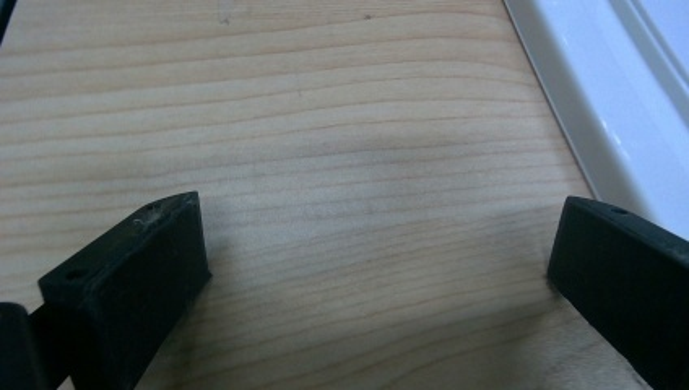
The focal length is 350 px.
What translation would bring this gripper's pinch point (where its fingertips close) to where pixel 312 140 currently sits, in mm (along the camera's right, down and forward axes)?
(-20, -25, 0)

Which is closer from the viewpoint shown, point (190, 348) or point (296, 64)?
point (190, 348)

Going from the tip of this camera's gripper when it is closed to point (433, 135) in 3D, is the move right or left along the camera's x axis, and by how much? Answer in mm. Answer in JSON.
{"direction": "right", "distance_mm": 19}

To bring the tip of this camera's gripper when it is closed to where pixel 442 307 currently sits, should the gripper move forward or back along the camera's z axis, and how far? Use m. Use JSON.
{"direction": "back", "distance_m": 0.021}

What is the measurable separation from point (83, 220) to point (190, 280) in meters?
0.050

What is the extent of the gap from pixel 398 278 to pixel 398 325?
1.2cm

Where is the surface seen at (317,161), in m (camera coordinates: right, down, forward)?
(-0.008, -0.011, 0.111)

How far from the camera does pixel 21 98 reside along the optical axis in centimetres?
12.0

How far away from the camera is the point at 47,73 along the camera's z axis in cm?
12.4

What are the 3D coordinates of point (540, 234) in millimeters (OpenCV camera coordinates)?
(56, 11, 101)

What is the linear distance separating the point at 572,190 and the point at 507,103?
36mm

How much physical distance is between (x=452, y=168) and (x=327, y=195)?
40mm

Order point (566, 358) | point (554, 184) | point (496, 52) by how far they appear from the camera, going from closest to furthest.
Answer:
1. point (566, 358)
2. point (554, 184)
3. point (496, 52)

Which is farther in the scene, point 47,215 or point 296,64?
point 296,64

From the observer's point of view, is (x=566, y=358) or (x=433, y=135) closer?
(x=566, y=358)

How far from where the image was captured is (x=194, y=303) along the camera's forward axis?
0.304 ft

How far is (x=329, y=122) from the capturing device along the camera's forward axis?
0.382 feet

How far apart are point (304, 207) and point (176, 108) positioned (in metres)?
0.058

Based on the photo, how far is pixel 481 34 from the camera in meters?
0.134

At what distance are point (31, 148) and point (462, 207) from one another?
0.447 feet

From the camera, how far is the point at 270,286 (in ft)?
0.310

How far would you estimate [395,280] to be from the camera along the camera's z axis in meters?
0.096

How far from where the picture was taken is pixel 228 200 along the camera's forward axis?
0.105 metres

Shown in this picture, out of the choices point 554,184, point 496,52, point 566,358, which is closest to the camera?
point 566,358

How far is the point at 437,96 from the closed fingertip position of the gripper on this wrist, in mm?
48

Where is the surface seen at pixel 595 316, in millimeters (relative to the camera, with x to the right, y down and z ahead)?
(53, 25, 74)

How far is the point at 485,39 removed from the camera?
0.132 metres
